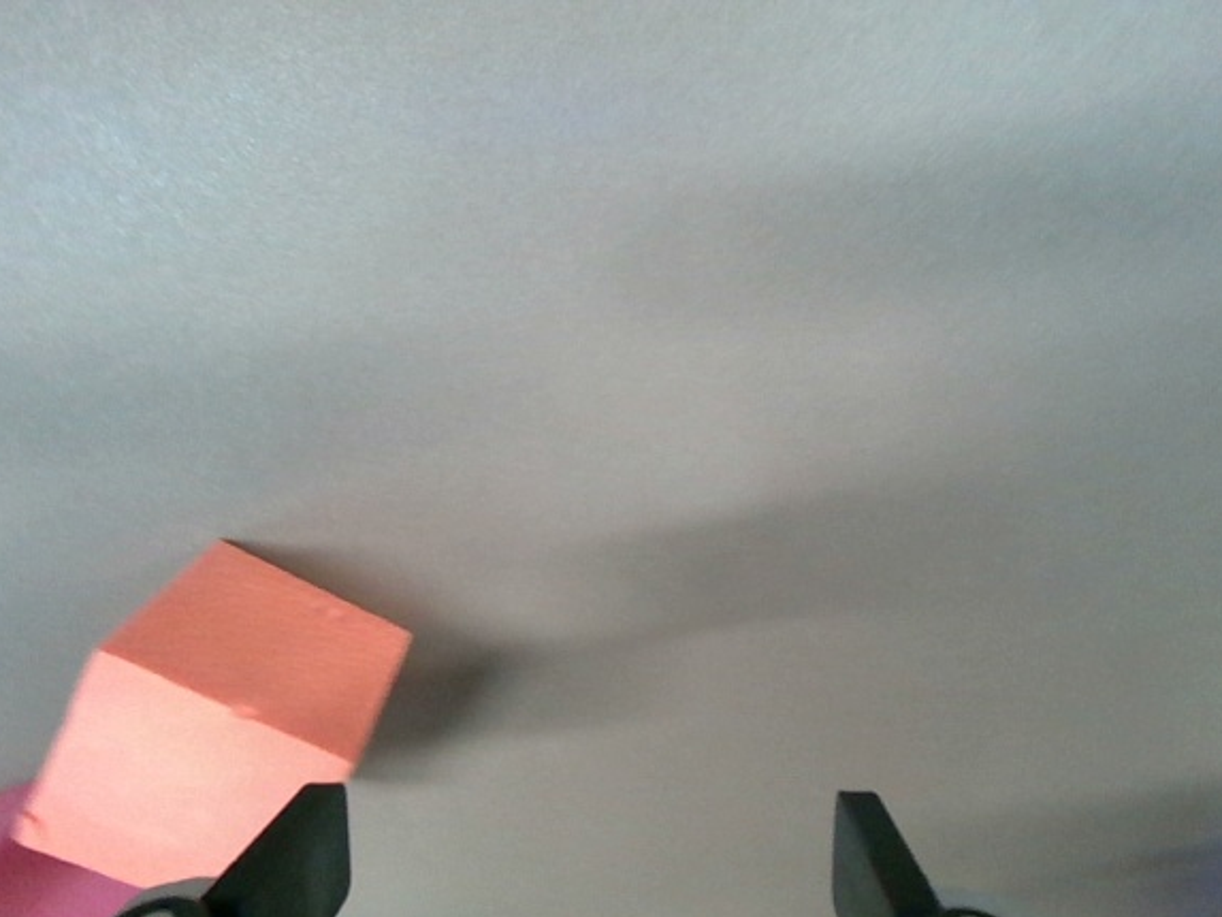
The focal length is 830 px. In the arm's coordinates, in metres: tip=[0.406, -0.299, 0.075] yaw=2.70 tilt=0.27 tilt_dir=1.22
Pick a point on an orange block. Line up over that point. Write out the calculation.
Orange block: pixel (242, 687)
Where the gripper would land: (600, 632)
Gap right in the image ≈ -0.081 m
Gap up in the image ≈ 0.016 m, ignoring height (the point only appears below the landing spot because of the viewpoint)
Image right, in the arm's axes = (cos(yaw), sin(yaw)) = (cos(2.70), sin(2.70)) = (-0.904, 0.427)
Image up, in the arm's axes = (-sin(yaw), cos(yaw)) = (-0.427, -0.904)
Move = gap right × image right + gap up × image up = -0.081 × (-0.904, 0.427) + 0.016 × (-0.427, -0.904) = (0.066, -0.049) m
Goal = tip + move = (0.406, -0.299) + (0.066, -0.049) = (0.472, -0.348) m
Length of the move = √(0.066² + (-0.049)²) = 0.082 m
Lined up to begin with (within 0.02 m)? 0.082 ≥ 0.02, so no
